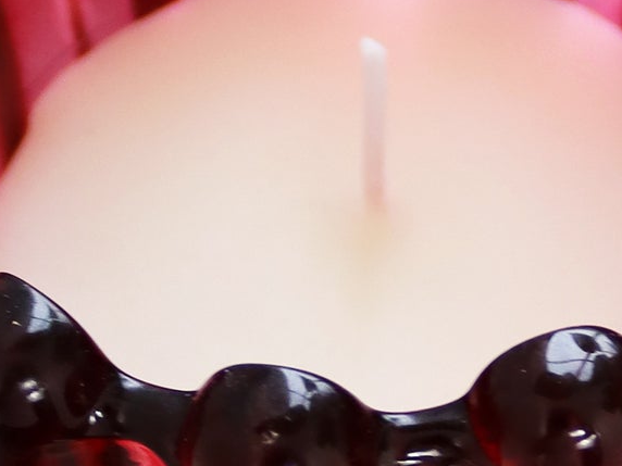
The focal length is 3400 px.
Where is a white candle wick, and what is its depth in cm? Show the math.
Position in the image: (374, 122)
Edges: (374, 38), (374, 210)
Span in pixels = 210 - 38 = 172 px
True span ≈ 1.4 cm
Depth = focal length · true span / span in pixels = 3400 · 1.4 / 172 = 27.7 cm
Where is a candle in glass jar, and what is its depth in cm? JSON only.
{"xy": [362, 179], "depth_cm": 28.5}
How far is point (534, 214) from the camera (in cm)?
28.1
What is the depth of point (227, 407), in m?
0.242
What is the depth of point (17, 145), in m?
0.296
